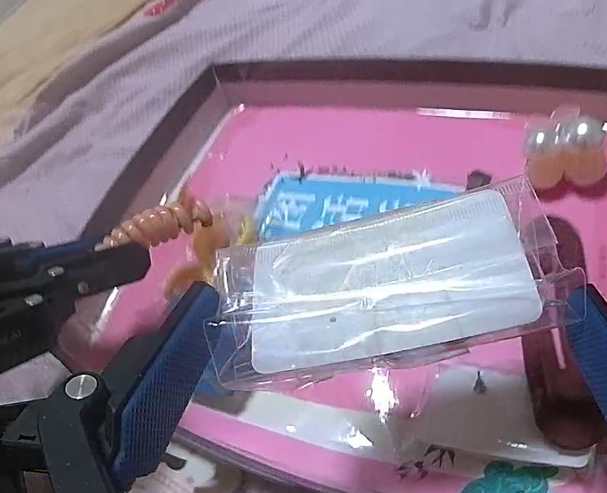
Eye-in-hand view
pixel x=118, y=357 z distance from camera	94 millimeters.
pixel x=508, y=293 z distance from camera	101 millimeters.
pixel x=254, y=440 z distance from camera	197 millimeters.
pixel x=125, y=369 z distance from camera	90 millimeters.
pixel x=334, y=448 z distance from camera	185 millimeters.
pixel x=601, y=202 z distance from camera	200 millimeters.
